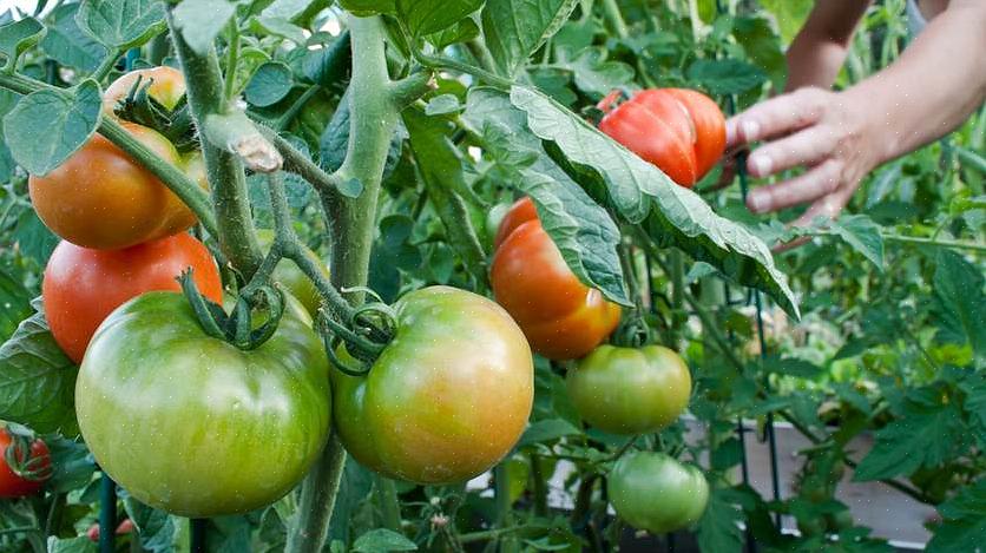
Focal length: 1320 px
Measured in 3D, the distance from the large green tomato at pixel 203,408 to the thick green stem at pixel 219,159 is 93mm.
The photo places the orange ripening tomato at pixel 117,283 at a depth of 542mm.
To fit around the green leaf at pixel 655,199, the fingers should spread 50mm.
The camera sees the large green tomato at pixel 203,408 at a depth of 473mm.
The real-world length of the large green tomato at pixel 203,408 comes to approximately 93mm.
